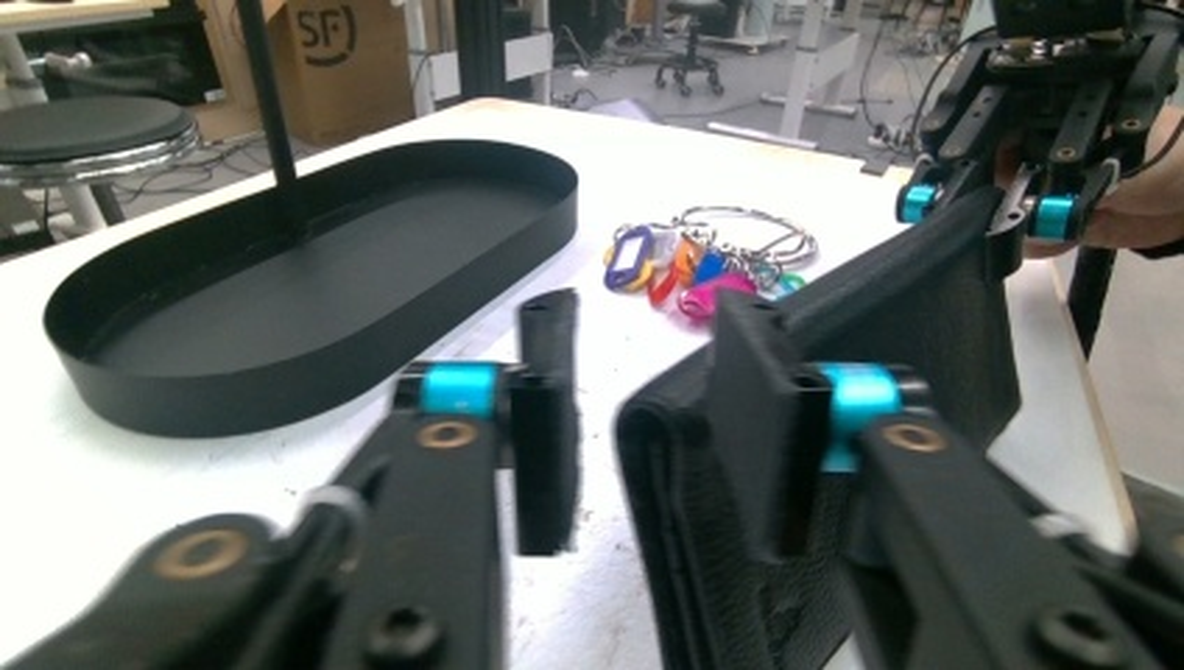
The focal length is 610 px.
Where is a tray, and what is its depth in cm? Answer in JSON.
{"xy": [244, 314], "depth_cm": 30.0}
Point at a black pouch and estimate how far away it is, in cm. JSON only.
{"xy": [906, 308], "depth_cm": 16.1}
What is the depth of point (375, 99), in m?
2.485
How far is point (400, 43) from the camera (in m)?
2.460
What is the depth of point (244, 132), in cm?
248.6
